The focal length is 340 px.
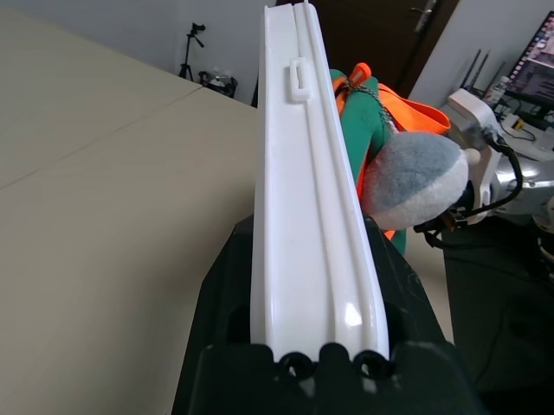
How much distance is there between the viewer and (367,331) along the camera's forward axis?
0.067m

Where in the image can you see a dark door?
[364, 35]

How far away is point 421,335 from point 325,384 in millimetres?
24

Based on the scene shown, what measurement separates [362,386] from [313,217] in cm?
3.7

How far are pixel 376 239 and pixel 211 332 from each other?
48mm

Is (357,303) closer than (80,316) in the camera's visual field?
Yes

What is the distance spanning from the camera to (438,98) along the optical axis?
199.8 cm

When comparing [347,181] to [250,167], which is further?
[250,167]

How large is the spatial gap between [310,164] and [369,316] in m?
0.041

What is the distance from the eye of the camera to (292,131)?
9.9 cm

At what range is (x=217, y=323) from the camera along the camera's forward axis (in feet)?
0.235

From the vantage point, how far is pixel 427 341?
0.065 m

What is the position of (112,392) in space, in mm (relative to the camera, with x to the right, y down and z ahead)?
(-131, 145, 267)

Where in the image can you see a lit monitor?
(533, 61)

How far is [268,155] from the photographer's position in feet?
0.308

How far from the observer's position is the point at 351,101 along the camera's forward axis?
0.885 ft

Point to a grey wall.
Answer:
(113, 26)

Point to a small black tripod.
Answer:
(183, 68)

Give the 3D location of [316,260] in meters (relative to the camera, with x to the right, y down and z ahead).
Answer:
(0.008, 0.011, 0.075)

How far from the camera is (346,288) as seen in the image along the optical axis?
71 millimetres

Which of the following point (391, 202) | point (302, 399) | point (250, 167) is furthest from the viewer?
point (250, 167)
